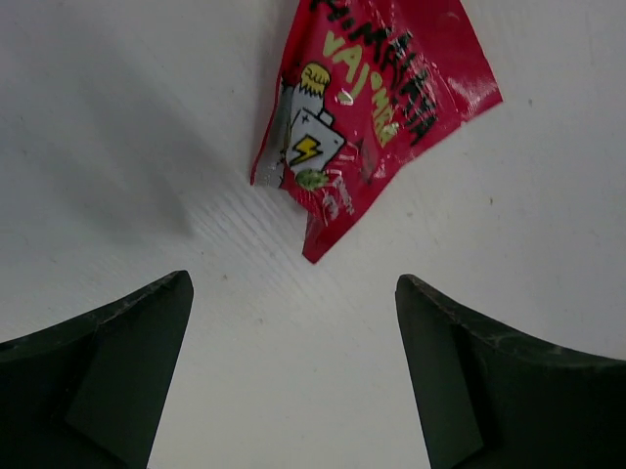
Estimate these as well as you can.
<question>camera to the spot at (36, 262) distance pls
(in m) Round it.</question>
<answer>~0.16m</answer>
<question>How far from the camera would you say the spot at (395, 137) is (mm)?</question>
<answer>~153mm</answer>
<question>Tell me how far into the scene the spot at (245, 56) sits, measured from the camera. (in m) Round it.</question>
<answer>~0.14m</answer>
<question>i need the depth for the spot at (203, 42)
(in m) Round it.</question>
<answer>~0.13m</answer>
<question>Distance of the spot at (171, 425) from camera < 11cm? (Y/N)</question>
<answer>N</answer>
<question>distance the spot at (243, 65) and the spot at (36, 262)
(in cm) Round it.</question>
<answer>~12cm</answer>
